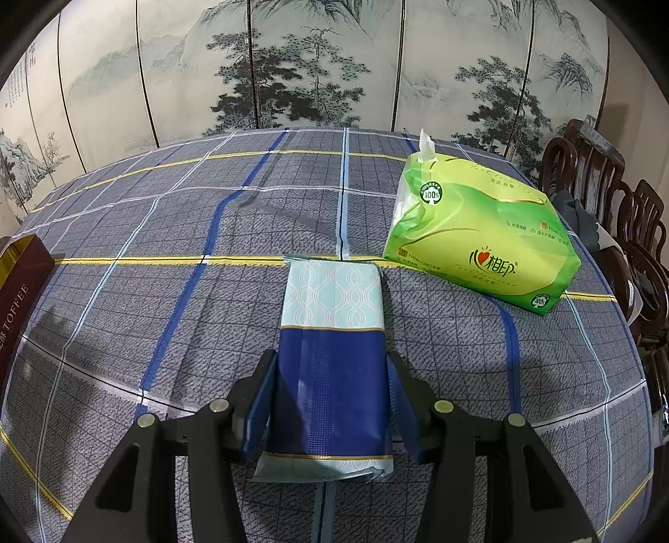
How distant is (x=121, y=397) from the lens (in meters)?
0.103

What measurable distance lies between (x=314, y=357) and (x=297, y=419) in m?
0.029

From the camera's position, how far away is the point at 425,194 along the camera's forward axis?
0.141m

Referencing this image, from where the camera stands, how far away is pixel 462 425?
0.063 meters

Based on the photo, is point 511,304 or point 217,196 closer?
point 511,304

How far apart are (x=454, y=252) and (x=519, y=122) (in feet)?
3.464

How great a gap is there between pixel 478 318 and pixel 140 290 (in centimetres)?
23.4

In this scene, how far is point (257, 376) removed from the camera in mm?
92

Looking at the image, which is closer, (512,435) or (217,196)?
(512,435)

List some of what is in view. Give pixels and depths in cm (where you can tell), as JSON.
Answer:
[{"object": "maroon toffee box", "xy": [18, 276]}, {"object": "green tissue pack", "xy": [481, 247], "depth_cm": 12.8}]

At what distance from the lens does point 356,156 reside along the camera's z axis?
299mm

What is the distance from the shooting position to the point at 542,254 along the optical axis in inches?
4.60

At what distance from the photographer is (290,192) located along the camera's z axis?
23.2 centimetres

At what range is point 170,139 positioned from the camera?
0.784m

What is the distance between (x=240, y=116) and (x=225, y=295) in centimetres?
88.0

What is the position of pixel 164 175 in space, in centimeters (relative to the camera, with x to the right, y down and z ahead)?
(-23.9, -16.4, 28.9)

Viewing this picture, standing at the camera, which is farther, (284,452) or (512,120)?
(512,120)

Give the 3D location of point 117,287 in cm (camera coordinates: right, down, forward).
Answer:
(-17.2, -0.2, 15.6)
